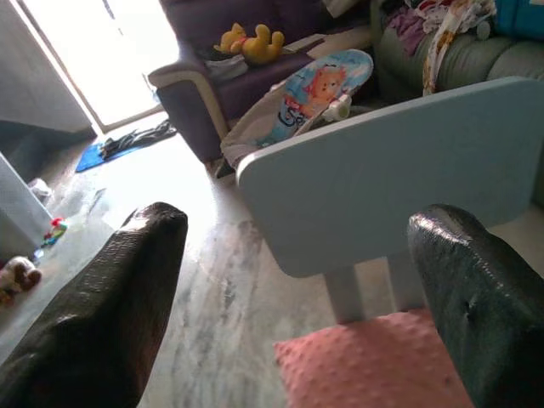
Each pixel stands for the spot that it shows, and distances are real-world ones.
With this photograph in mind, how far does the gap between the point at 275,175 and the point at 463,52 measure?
906mm

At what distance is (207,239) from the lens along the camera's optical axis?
51.73 inches

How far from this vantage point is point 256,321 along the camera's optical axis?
0.991m

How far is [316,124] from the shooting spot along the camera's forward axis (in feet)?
3.931

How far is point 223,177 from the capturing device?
1605mm

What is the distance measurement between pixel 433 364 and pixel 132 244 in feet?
1.505

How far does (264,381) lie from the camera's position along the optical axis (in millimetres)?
865

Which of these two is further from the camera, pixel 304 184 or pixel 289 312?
pixel 289 312

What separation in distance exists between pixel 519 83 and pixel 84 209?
1848 mm

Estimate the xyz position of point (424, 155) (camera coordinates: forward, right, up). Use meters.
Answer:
(0.403, 0.177, 0.059)

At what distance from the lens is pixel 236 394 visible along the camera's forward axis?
861 millimetres

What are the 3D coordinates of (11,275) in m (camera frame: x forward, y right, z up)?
(1.362, -1.049, -0.280)

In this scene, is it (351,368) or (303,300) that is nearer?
(351,368)

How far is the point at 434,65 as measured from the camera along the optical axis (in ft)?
3.554

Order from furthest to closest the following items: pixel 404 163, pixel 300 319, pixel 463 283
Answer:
pixel 300 319
pixel 404 163
pixel 463 283

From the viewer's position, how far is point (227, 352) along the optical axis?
94.8 centimetres

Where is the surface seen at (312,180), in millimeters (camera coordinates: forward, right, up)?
(412, 45, 30)

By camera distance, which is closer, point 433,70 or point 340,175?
point 340,175

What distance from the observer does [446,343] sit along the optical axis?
8.5 centimetres

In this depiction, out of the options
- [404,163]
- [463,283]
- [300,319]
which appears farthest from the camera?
[300,319]

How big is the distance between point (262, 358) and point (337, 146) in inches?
27.79

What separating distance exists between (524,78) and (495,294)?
42.1 centimetres

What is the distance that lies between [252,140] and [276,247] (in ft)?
3.338
